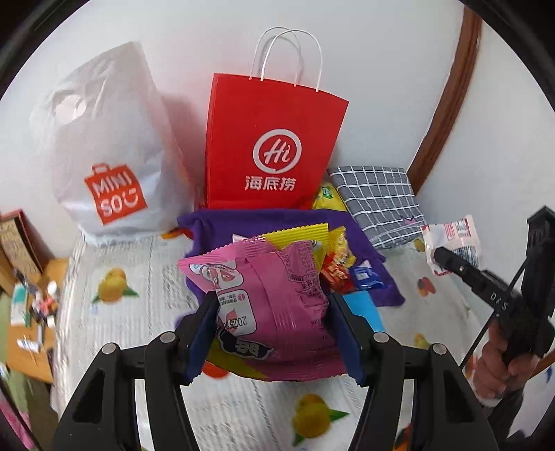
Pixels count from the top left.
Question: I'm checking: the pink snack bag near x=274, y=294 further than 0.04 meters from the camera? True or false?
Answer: true

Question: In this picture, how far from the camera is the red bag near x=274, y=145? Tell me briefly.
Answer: Depth: 0.326 meters.

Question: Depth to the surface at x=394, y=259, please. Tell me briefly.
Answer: 0.451 meters, roughly.

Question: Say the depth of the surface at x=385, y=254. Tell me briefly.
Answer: Estimated at 0.455 meters.

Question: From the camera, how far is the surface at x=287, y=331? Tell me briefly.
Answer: The camera is 0.092 meters from the surface at x=287, y=331.

